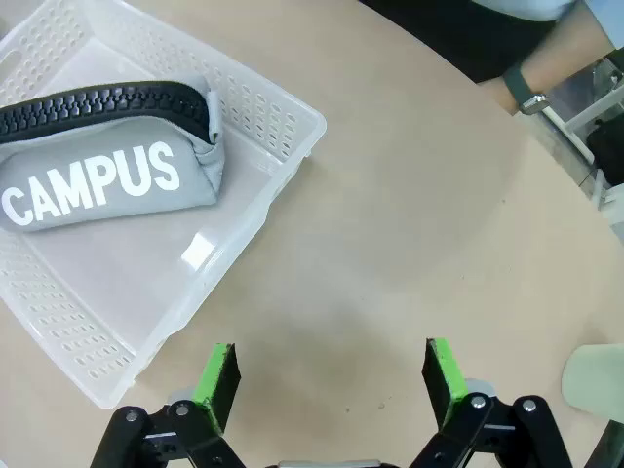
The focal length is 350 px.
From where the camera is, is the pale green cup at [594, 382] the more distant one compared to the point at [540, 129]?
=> no
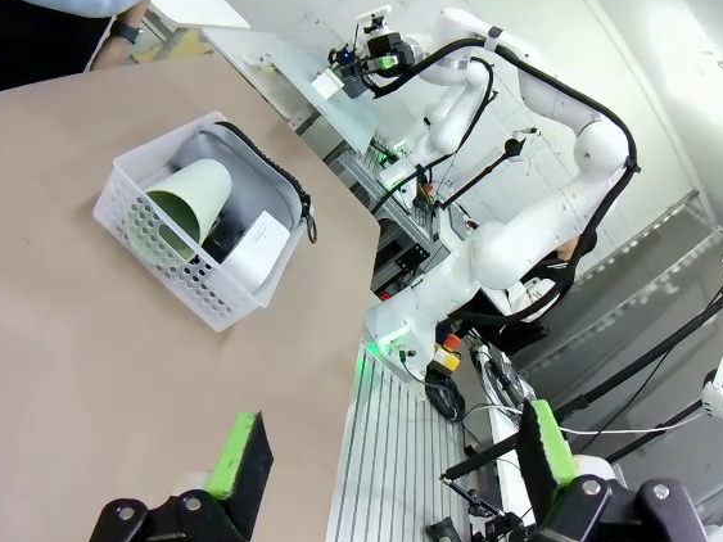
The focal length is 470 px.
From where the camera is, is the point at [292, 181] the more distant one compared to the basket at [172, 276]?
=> yes
